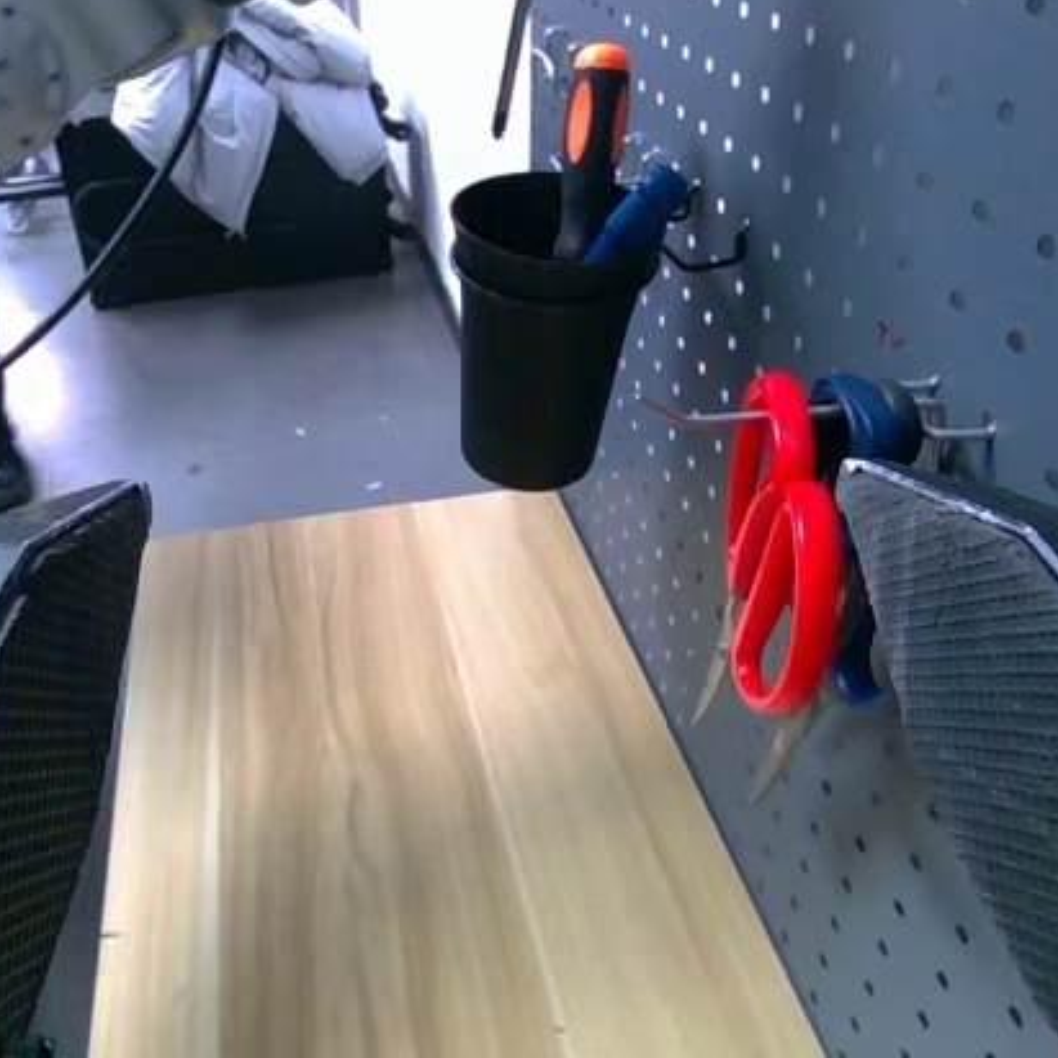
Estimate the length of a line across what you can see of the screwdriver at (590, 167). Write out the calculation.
True size ≈ 7.7 cm
Endpoints: (578, 259), (608, 45)
Apparent size = √((608 − 578)² + (259 − 45)²) = 216 px
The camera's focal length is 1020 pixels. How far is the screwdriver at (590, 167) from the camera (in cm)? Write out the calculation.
Distance = focal length × true size / apparent size = 1020 × 7.7 / 216 = 36.4 cm
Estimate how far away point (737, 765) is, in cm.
44.9
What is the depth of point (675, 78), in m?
0.414
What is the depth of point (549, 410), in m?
0.414
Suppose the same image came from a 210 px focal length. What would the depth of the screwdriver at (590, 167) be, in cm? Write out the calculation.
Distance = focal length × true size / apparent size = 210 × 7.7 / 216 = 7.5 cm
